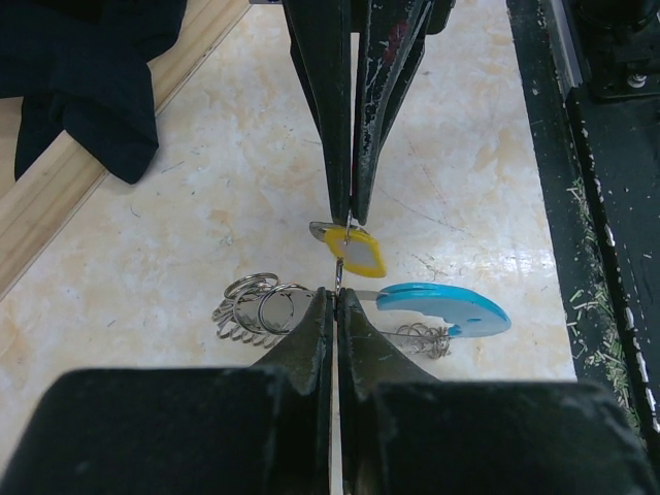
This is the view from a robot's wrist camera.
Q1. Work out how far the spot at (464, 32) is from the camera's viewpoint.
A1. about 0.397 meters

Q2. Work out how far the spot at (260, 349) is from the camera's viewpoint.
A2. about 0.313 meters

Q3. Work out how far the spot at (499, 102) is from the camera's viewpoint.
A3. about 0.364 meters

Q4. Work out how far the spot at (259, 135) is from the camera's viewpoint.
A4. about 0.385 meters

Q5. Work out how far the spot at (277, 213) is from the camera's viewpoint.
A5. about 0.353 meters

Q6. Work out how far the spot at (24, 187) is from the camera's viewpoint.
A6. about 0.332 meters

